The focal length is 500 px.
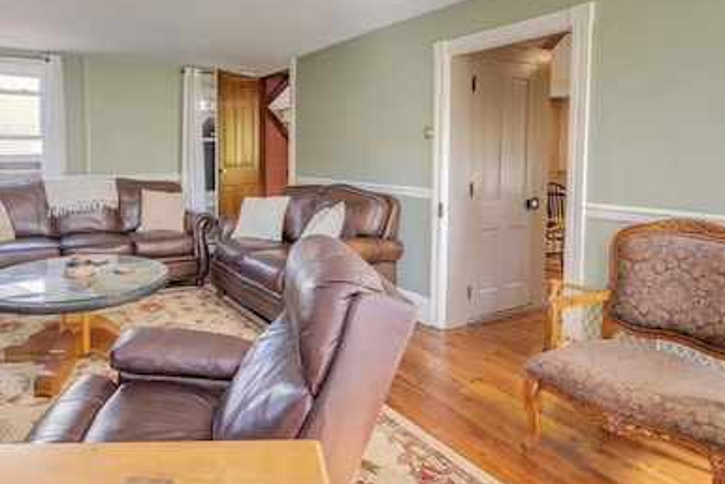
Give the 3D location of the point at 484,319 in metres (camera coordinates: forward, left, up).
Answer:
(4.11, -0.86, -0.55)

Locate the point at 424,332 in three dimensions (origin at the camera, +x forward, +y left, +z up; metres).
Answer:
(3.82, -0.39, -0.62)

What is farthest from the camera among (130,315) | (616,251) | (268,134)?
(268,134)

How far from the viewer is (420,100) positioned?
3.82 m

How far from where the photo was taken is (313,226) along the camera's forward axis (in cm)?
363

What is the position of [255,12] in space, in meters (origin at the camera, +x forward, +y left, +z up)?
(3.46, 0.80, 1.70)

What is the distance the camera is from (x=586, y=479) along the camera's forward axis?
7.39 feet

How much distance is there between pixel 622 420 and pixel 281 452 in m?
1.50

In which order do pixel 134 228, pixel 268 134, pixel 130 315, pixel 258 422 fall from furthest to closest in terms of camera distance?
pixel 268 134 → pixel 134 228 → pixel 130 315 → pixel 258 422

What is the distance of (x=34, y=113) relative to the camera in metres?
4.65

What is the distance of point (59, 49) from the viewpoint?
445 cm

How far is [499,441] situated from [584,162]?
4.91 feet

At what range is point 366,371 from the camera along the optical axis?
1273mm

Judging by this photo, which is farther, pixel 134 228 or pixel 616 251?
pixel 134 228

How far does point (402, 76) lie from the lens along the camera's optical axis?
395 centimetres

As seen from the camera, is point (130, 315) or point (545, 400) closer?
point (545, 400)

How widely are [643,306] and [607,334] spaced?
0.21 meters

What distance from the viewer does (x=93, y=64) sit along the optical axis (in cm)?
488

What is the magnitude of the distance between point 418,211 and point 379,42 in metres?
1.45

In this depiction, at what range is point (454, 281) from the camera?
3.87 metres

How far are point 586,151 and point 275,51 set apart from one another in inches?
124

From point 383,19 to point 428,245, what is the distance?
70.1 inches

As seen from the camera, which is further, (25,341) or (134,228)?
(134,228)
